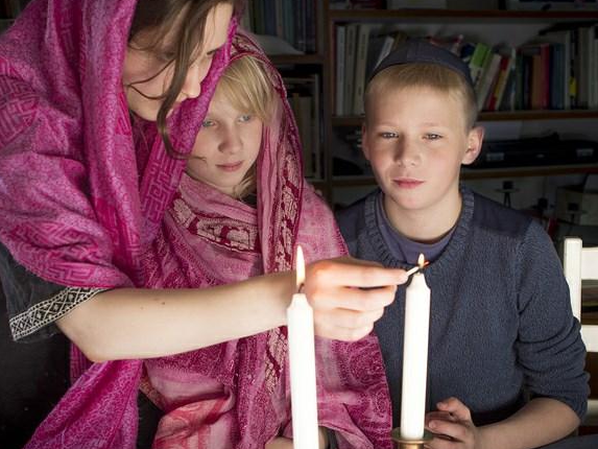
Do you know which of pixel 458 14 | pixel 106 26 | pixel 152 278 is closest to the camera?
pixel 106 26

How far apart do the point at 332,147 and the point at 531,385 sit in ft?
6.41

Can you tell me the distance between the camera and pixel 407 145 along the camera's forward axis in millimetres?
1310

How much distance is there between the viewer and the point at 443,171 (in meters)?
1.31

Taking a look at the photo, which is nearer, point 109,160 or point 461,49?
point 109,160

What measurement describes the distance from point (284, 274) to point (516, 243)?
1.95ft

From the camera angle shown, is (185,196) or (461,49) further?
(461,49)

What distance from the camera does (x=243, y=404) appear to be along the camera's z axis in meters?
1.16

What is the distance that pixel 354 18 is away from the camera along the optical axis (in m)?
2.93

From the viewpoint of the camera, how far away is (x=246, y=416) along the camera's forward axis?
115cm

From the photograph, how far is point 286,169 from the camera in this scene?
4.19 feet

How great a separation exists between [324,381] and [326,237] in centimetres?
22

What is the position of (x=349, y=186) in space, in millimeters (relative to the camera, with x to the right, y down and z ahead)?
(184, -140, 3046)

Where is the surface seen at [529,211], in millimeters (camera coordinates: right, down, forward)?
(936, -53, 3378)

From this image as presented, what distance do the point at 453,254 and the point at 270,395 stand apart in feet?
1.23

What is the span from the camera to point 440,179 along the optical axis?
1312 millimetres

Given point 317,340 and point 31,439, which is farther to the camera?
point 317,340

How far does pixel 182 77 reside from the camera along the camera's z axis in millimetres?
922

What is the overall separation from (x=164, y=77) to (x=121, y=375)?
0.37 metres

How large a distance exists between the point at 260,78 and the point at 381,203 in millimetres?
313

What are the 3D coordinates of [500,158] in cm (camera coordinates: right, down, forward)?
(75, -25, 310)

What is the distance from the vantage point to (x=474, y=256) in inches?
52.2

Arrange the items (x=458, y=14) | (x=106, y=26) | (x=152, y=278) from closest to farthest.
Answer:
(x=106, y=26)
(x=152, y=278)
(x=458, y=14)
